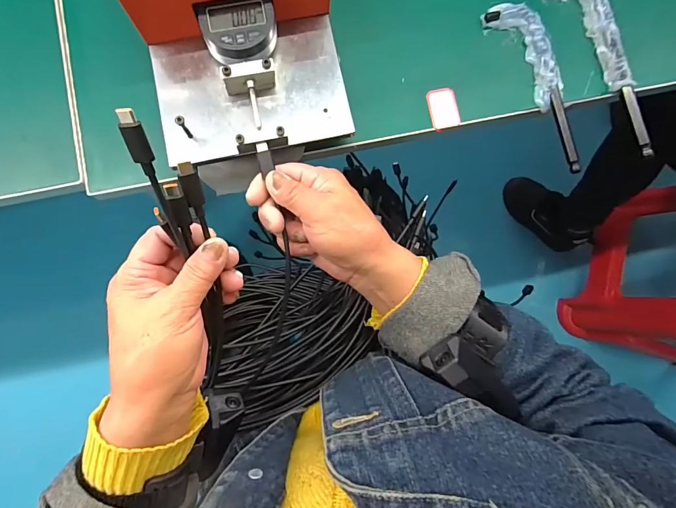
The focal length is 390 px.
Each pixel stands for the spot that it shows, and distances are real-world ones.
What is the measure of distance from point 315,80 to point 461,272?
18.9 centimetres

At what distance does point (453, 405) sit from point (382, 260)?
0.339 ft

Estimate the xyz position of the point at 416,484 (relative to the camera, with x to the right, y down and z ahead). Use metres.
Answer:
(0.036, 0.108, 0.192)

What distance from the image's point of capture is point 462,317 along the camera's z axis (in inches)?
11.18

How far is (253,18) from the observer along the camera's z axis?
0.903 ft

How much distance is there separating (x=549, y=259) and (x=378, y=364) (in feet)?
3.349

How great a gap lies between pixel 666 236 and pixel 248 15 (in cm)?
147.5

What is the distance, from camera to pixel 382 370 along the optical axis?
0.286m

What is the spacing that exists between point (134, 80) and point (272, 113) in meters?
0.152

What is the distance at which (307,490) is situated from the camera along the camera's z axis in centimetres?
22.2

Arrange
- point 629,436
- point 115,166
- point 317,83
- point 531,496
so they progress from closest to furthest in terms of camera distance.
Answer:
1. point 531,496
2. point 629,436
3. point 317,83
4. point 115,166

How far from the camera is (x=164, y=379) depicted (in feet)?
0.691

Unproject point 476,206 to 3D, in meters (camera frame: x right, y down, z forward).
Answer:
(0.416, -0.148, 1.209)

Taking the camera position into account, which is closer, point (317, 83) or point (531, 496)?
point (531, 496)

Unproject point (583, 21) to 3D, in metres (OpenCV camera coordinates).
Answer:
(0.222, -0.213, 0.360)

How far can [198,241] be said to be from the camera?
9.20 inches

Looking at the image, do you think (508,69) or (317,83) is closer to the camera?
(317,83)

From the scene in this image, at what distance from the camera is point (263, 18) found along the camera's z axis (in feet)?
0.904

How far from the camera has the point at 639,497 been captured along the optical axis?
0.553ft

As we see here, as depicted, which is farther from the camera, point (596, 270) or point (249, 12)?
point (596, 270)

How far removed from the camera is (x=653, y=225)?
129.1 centimetres

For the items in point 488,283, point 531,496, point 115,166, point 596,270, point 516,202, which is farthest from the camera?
point 488,283

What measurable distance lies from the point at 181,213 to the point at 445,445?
190 mm
